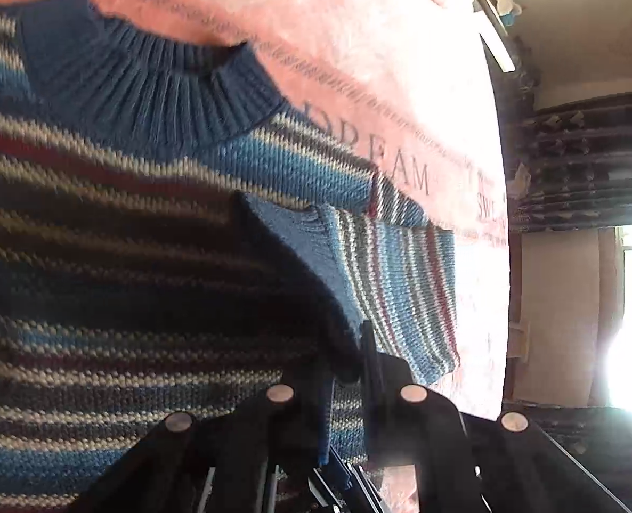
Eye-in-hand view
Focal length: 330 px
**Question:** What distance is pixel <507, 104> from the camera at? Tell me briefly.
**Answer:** The camera sees pixel <507, 104> at a depth of 190.6 cm.

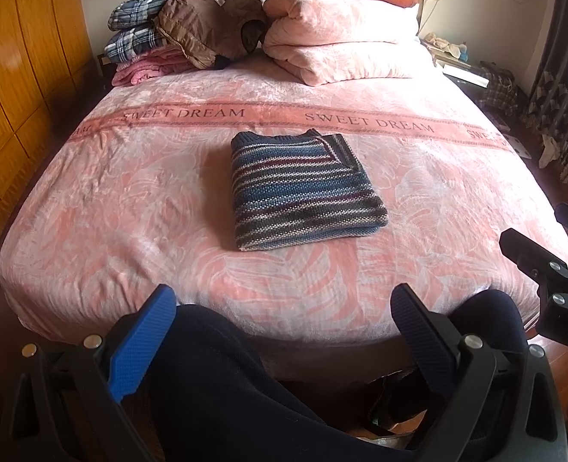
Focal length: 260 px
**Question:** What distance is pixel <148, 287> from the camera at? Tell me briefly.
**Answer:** The camera sees pixel <148, 287> at a depth of 38.4 cm.

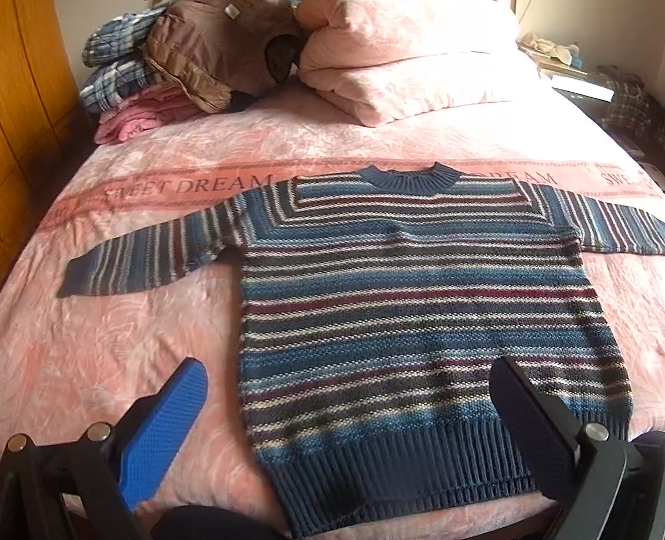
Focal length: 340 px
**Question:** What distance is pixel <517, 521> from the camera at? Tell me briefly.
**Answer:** The camera sees pixel <517, 521> at a depth of 26.4 cm.

